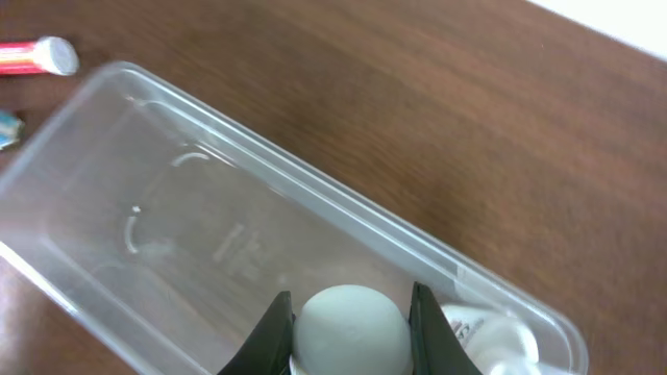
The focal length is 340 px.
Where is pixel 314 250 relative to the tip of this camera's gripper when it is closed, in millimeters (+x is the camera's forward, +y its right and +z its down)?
(181, -13, 17)

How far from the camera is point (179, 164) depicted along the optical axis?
305 mm

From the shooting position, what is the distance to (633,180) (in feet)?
0.919

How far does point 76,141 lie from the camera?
230mm

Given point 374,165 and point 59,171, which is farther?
point 374,165

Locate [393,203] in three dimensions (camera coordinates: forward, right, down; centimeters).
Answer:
(28.4, 5.3, 1.5)

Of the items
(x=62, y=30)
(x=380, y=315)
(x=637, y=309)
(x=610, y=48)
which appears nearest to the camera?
(x=380, y=315)

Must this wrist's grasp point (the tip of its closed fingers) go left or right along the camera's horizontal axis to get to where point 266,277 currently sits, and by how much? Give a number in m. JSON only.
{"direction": "left", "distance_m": 0.051}

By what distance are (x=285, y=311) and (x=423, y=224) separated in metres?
0.219

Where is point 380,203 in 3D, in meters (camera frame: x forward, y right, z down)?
(0.284, 0.042, 0.015)

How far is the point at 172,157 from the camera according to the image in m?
0.308

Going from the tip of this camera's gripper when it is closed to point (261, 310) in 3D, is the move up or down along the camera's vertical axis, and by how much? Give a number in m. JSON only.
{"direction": "down", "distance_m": 0.063}

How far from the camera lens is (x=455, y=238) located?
0.273 m

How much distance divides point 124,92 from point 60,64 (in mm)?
160

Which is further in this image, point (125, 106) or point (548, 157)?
point (548, 157)

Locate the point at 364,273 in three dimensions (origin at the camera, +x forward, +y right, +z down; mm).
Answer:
(268, 27, 69)

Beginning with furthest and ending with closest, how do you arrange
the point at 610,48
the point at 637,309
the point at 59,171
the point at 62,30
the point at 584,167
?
the point at 62,30 → the point at 610,48 → the point at 584,167 → the point at 637,309 → the point at 59,171

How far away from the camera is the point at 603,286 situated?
0.257m

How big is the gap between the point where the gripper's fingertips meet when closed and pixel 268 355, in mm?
36

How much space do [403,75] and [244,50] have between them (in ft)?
0.528

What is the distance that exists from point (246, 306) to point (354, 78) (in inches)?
8.81

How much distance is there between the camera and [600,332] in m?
0.248

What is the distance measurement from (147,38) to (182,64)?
55 mm

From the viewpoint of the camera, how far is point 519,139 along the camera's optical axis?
29.6 cm

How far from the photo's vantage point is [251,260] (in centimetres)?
27.6

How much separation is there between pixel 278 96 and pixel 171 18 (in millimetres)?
158
